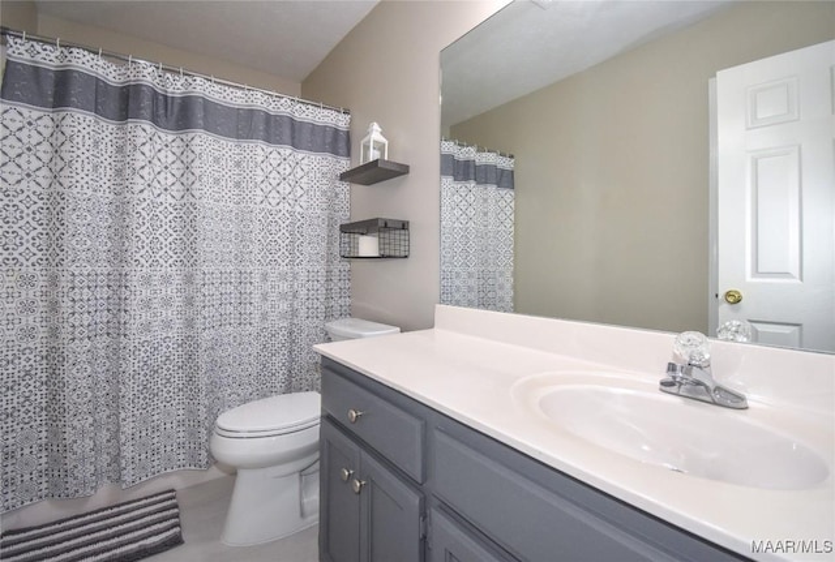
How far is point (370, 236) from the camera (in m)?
1.777
